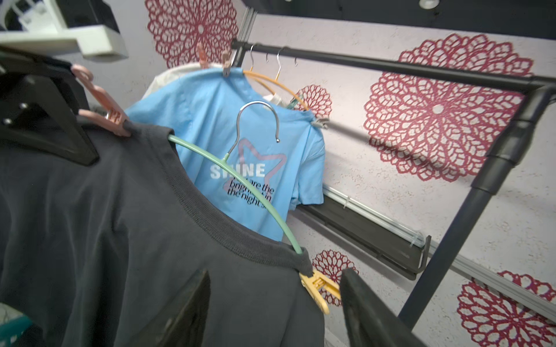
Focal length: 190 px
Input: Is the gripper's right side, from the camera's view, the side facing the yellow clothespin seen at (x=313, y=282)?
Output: yes
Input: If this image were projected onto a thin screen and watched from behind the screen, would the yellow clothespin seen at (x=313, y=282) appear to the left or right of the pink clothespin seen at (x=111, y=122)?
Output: left
